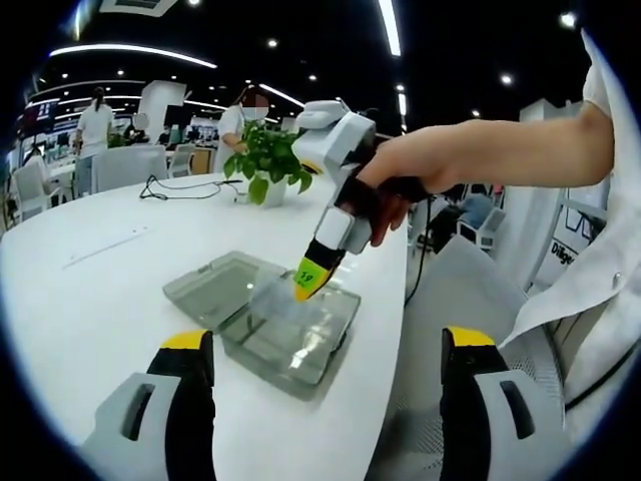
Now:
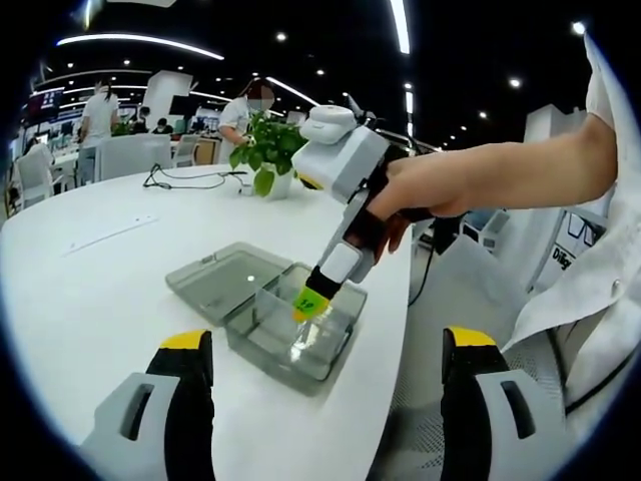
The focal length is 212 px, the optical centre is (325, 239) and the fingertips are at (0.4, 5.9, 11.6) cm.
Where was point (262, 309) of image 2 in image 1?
[257, 316]
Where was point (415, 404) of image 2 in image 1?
[414, 407]
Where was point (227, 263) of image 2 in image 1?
[223, 272]
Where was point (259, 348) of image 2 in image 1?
[255, 354]
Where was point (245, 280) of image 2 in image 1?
[243, 287]
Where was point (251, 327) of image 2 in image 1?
[247, 334]
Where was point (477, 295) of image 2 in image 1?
[474, 295]
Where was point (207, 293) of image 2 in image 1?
[204, 302]
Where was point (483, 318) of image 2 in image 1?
[481, 318]
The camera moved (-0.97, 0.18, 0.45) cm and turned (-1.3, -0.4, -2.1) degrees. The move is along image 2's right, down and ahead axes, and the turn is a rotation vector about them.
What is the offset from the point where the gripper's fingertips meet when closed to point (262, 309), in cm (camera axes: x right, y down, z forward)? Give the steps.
Same point in image 1: (257, 316)
Lens distortion: small
With the camera's turn undone = (257, 316) rotated by (1.3, 0.4, 2.1) degrees = (256, 308)
Parallax in x = 256 - 262 = -6 px, too small to triangulate
Estimated depth ~ 23.6 cm
Right of the camera ~ -7.5 cm
Down from the camera ~ 8.3 cm
From the fingertips = (right, down, depth) - fingertips = (-7.5, 8.3, 23.6) - (0.4, 5.9, 11.6) = (-7.9, 2.4, 12.0) cm
Between the fingers? no
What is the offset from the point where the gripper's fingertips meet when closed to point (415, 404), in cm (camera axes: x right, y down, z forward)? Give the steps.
Same point in image 1: (414, 407)
Lens distortion: too large to triangulate
Estimated depth ~ 17.2 cm
Right of the camera ~ 10.4 cm
Down from the camera ~ 19.1 cm
From the fingertips = (right, down, depth) - fingertips = (10.4, 19.1, 17.2) - (0.4, 5.9, 11.6) = (10.0, 13.2, 5.6) cm
Between the fingers? no
